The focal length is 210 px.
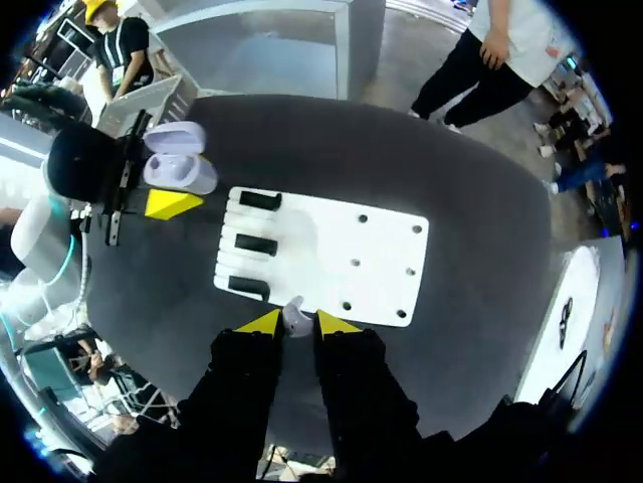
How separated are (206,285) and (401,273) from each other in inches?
11.52

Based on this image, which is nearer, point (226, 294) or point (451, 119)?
point (226, 294)

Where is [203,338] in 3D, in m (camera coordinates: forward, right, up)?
(0.299, -0.179, -0.174)

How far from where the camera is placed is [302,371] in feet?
0.917

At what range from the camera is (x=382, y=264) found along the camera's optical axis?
0.272 m

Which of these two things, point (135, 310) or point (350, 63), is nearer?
point (135, 310)

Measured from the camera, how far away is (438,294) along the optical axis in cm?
26.2

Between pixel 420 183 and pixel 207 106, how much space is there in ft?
1.360

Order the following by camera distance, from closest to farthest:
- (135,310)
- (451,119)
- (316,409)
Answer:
(316,409) → (135,310) → (451,119)

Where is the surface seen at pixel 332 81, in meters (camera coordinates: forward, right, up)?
(0.774, 0.104, 0.701)

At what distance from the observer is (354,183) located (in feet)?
0.952

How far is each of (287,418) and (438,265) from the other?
36.1 centimetres

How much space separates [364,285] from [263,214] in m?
0.170

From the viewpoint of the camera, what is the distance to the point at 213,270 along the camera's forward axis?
30.6cm

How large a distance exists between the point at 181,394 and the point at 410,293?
0.488 meters

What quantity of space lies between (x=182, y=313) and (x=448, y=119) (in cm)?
142.3

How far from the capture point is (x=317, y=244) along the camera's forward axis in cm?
28.5

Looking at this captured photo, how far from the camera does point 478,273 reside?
25.4 centimetres

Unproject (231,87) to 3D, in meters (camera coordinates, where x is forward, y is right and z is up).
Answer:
(1.077, -0.507, 0.975)

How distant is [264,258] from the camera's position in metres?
0.293

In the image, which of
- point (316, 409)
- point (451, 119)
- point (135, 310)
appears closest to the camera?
point (316, 409)

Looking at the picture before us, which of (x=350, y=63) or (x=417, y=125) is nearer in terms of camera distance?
(x=417, y=125)

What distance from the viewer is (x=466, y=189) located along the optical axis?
0.874ft
